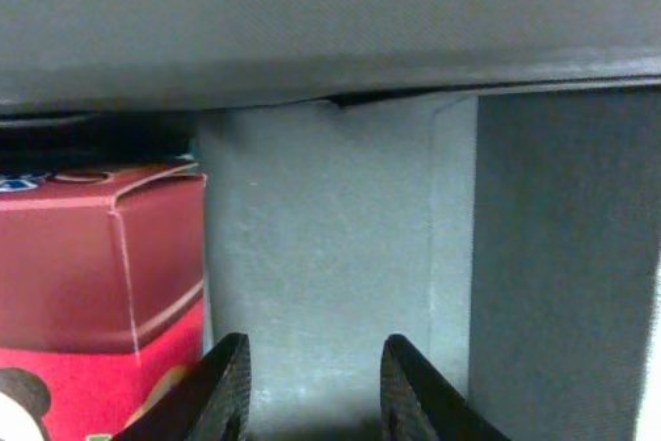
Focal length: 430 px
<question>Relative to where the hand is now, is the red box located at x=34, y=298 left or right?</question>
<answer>Left</answer>
